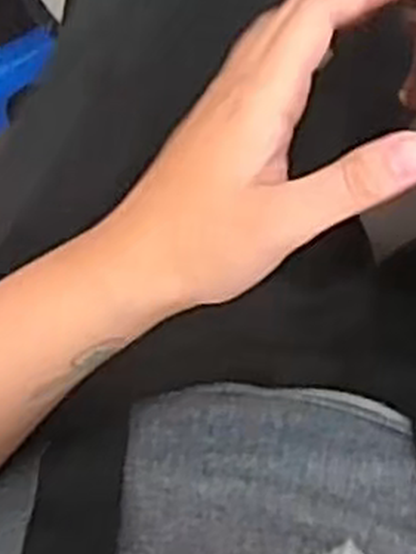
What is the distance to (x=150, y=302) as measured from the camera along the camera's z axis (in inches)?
14.05

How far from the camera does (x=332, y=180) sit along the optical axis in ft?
1.100

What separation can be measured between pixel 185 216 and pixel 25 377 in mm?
82

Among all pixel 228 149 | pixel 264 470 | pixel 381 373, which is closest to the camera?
pixel 228 149

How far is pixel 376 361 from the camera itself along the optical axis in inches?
20.78

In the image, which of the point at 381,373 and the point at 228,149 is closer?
the point at 228,149

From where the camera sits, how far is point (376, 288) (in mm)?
530

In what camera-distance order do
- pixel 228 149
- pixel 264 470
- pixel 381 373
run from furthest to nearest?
pixel 381 373, pixel 264 470, pixel 228 149

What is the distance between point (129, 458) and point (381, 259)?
0.635 ft

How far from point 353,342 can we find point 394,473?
120 millimetres

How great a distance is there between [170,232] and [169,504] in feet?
0.355

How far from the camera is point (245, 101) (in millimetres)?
351

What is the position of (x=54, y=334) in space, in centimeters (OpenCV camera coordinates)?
(-5.4, 2.0, 36.4)

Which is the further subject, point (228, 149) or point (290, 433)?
point (290, 433)

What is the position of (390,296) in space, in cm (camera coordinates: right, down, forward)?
(9.8, 1.0, 52.7)

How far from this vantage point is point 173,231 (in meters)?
0.350

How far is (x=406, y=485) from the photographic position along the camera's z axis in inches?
16.62

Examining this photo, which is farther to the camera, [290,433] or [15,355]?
[290,433]

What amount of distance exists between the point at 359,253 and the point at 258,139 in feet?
0.644

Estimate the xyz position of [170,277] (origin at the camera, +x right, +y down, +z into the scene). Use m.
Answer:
(-0.013, 0.000, 0.352)

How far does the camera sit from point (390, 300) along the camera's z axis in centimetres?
52.7

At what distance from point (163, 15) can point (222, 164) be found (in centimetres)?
12.3

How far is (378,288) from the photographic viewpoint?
0.529 metres
